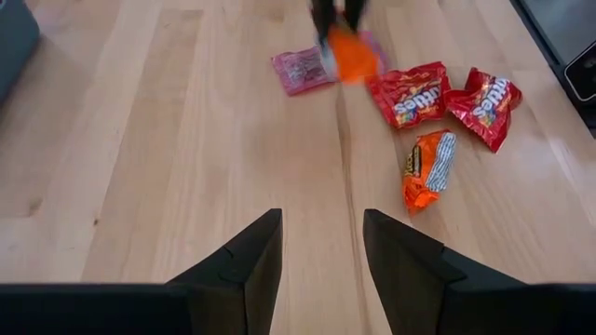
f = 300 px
the red candy packet located at (480, 105) in-plane gripper correction: Right 150 millimeters, up 19 millimeters
TCP approach offset of the red candy packet located at (480, 105): 175 millimeters
